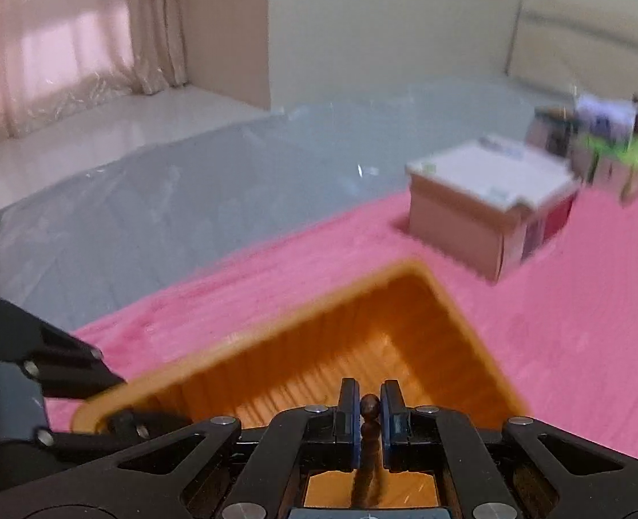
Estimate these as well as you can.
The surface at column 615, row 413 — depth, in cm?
Around 32.0cm.
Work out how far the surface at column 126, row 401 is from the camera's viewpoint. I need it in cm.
Around 21.1cm.
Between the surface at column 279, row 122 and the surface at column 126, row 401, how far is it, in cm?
Around 93.0cm.
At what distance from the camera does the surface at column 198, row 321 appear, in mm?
Around 449mm.
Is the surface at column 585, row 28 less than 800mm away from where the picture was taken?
No.
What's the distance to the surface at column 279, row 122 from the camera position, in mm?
Around 1040mm.
